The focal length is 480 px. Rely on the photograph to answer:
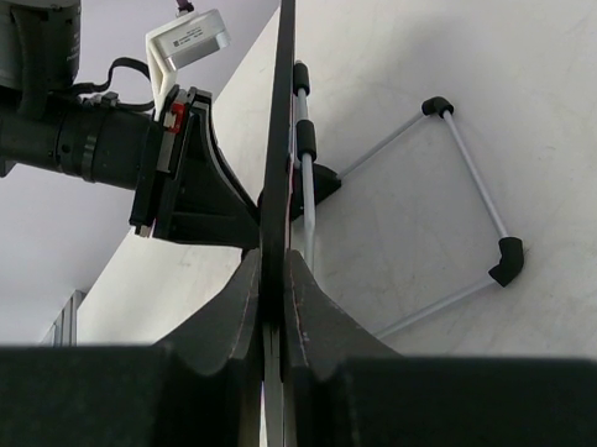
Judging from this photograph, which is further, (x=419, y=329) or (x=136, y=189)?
(x=136, y=189)

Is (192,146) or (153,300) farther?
(153,300)

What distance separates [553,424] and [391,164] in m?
0.336

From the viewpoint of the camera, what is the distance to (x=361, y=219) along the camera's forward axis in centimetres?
35.5

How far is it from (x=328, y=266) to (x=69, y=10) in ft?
0.772

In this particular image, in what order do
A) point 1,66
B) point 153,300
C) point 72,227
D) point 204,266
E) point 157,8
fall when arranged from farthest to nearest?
point 72,227, point 157,8, point 153,300, point 204,266, point 1,66

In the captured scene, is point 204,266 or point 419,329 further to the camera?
point 204,266

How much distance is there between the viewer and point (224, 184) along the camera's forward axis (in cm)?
33.3

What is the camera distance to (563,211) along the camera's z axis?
0.797 feet

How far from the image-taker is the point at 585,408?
0.104 feet

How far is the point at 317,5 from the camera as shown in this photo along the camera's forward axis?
62.2 cm

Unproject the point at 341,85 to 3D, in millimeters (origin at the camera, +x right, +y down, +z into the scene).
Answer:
(42, -134, 468)

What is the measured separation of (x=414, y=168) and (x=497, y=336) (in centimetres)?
13.6

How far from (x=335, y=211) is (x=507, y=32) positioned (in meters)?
0.174

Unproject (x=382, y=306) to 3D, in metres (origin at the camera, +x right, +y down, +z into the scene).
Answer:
(0.051, 0.051, 0.300)

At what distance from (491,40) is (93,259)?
719mm

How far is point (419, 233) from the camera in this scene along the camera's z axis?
0.306 metres

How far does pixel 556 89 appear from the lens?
279 mm

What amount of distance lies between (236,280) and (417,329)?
185mm

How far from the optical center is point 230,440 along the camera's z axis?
56 mm

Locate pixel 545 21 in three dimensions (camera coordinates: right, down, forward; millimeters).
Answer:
(158, -129, 309)

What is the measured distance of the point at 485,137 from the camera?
302 millimetres

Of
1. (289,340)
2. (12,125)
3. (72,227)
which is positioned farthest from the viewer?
(72,227)
